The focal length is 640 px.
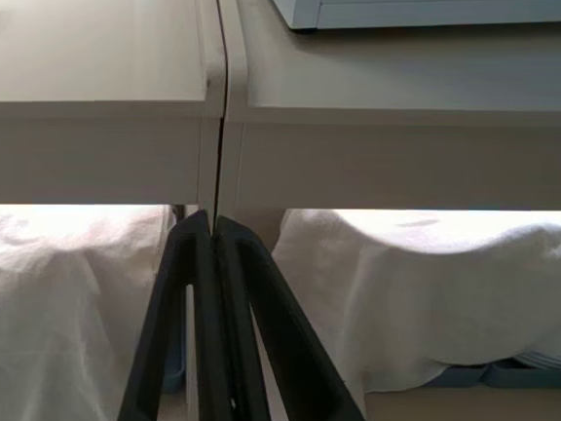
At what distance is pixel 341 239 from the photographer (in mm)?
808

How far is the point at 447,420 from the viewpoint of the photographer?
0.884 metres

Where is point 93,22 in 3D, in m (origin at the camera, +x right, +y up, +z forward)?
(-0.168, 0.170, 0.567)

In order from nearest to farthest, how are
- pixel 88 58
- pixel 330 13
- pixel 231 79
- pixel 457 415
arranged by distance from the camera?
pixel 231 79
pixel 88 58
pixel 330 13
pixel 457 415

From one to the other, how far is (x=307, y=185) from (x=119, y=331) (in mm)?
361

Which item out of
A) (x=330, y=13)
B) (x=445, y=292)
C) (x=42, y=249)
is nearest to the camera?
(x=330, y=13)

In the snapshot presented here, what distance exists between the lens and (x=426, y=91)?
52.8 centimetres

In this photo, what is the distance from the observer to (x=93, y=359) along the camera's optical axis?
750 mm

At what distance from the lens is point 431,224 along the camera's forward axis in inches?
31.88

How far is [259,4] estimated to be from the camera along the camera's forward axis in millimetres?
628

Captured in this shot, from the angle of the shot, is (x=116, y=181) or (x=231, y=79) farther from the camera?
(x=116, y=181)

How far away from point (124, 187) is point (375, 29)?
0.866 feet

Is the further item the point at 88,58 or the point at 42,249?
the point at 42,249

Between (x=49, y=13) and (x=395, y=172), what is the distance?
0.345m

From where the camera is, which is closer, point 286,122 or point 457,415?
point 286,122

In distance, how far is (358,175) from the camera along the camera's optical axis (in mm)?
544

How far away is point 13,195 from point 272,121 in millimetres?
224

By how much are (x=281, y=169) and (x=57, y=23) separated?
0.801 ft

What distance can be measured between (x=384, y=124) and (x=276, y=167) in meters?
0.088

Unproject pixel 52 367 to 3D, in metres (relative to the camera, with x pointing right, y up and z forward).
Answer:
(-0.283, -0.196, 0.746)

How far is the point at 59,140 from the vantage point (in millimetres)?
480

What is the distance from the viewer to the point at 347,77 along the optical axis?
20.95 inches

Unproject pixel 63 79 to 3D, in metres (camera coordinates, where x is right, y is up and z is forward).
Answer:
(-0.168, 0.103, 0.483)
